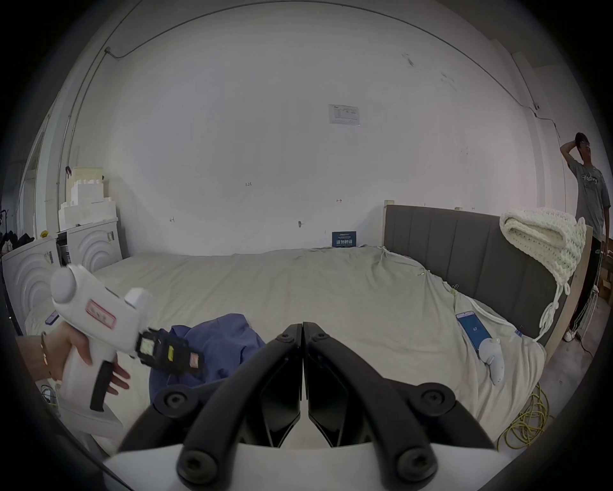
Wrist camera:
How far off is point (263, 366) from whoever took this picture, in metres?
Somewhere near 0.061 metres.
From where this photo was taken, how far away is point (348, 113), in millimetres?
Approximately 1057 millimetres.
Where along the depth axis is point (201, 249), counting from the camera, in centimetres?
Around 119.8 centimetres.
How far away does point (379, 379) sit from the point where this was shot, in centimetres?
Depth: 5.2 centimetres.
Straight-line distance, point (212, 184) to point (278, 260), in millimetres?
roughly 721 millimetres
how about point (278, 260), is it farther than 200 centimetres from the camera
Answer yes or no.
No
